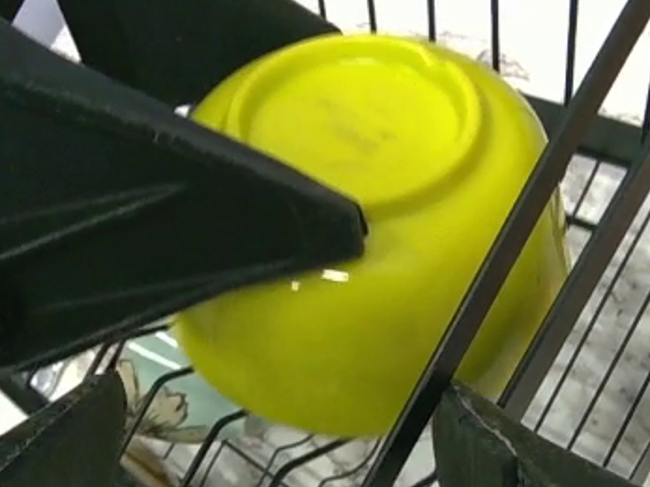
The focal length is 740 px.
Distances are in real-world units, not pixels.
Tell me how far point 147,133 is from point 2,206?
3.2 cm

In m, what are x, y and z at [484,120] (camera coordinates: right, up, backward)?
(0.034, 0.026, -0.159)

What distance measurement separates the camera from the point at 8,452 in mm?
99

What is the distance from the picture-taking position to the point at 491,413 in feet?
0.386

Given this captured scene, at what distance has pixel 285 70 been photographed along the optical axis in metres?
0.179

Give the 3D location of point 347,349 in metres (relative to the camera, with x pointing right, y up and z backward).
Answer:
(0.005, -0.022, -0.152)

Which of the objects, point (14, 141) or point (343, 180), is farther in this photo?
point (343, 180)

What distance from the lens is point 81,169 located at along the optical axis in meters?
0.128

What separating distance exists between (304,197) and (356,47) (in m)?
0.058

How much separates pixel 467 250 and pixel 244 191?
0.047m

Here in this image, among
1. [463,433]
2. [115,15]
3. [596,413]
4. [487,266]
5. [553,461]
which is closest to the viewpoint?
[553,461]

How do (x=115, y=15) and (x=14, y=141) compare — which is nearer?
(x=14, y=141)

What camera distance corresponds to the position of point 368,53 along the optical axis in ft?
0.582

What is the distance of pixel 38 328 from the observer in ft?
0.465

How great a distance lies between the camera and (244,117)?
6.76 inches

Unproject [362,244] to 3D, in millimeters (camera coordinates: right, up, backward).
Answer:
(7, 0, -145)

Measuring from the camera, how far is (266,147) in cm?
16.7

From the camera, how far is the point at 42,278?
14.0 centimetres

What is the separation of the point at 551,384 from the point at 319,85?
26.8 cm

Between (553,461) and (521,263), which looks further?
(521,263)

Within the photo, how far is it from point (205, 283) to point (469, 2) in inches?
15.88

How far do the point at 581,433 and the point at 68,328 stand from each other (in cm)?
30.4

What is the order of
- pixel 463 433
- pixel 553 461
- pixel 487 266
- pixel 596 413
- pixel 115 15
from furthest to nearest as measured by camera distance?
pixel 596 413 > pixel 115 15 > pixel 487 266 > pixel 463 433 > pixel 553 461
